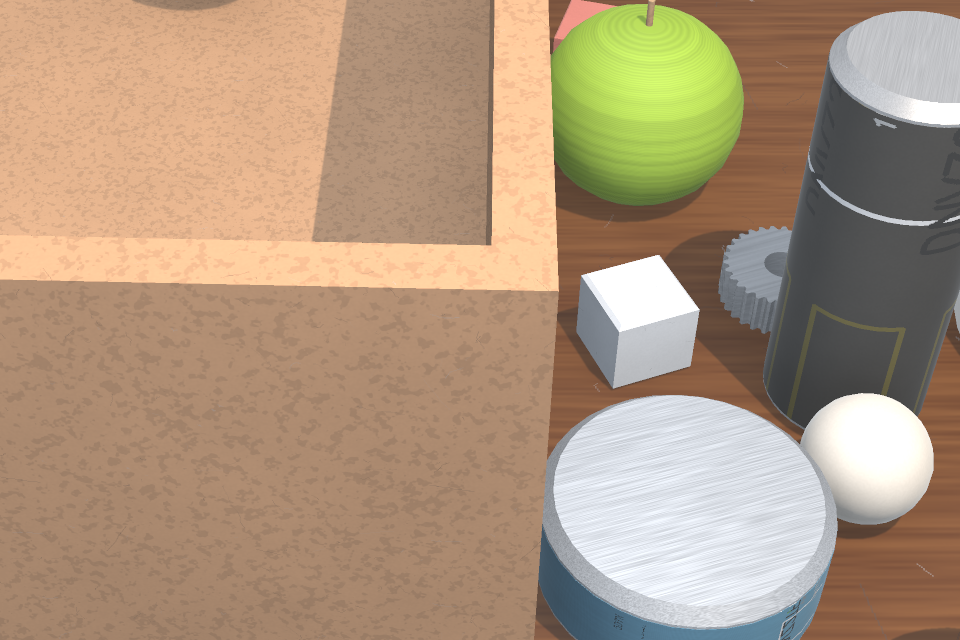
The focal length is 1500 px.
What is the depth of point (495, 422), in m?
0.313
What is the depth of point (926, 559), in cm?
45.5
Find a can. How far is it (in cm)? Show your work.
Location: (874, 222)
Edges: (847, 395), (927, 12)
Apparent span = √((927 - 847)² + (395 - 12)²) = 391 px
Physical span ≈ 11.9 cm
Distance = focal length × physical span / apparent span = 1500 × 11.9 / 391 = 45.7 cm
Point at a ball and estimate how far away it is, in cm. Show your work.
Location: (870, 456)
Edges: (843, 397), (902, 514)
Apparent span = √((902 - 843)² + (514 - 397)²) = 131 px
Physical span ≈ 3.9 cm
Distance = focal length × physical span / apparent span = 1500 × 3.9 / 131 = 44.7 cm
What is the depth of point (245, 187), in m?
0.574
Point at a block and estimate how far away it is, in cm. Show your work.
Location: (636, 321)
Edges: (622, 265), (653, 376)
Apparent span = √((653 - 622)² + (376 - 265)²) = 115 px
Physical span ≈ 3.9 cm
Distance = focal length × physical span / apparent span = 1500 × 3.9 / 115 = 50.9 cm
